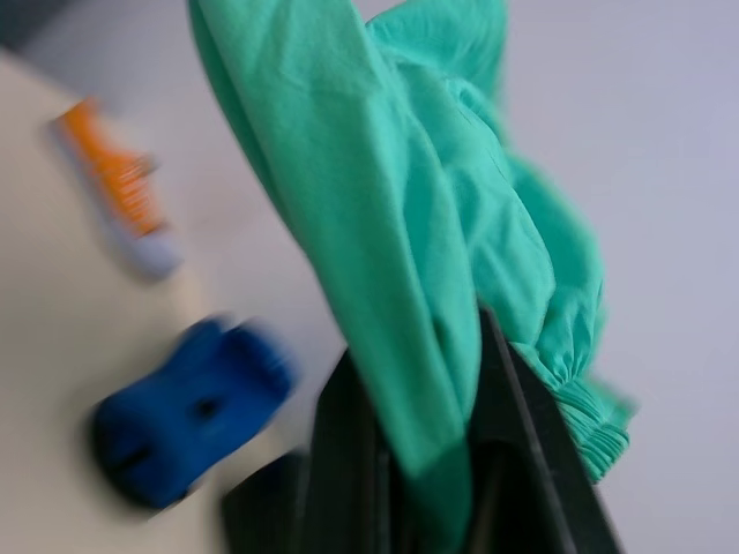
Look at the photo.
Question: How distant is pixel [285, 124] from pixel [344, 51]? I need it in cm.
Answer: 1.8 centimetres

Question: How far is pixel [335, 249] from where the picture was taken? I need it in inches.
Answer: 2.4 inches

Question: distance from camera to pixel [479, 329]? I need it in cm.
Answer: 7.0 centimetres

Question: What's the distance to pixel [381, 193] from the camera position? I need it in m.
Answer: 0.063 metres

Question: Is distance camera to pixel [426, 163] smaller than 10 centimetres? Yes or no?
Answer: yes

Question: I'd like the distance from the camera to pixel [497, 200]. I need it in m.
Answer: 0.118 metres

